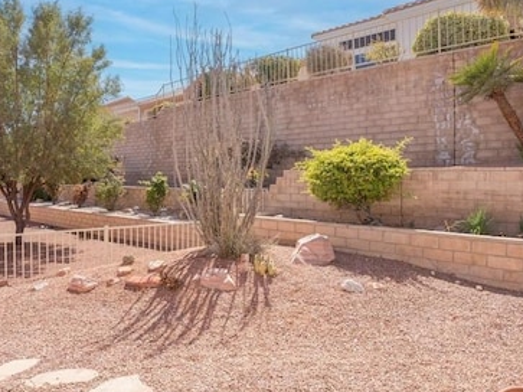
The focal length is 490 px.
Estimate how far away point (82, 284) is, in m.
6.605
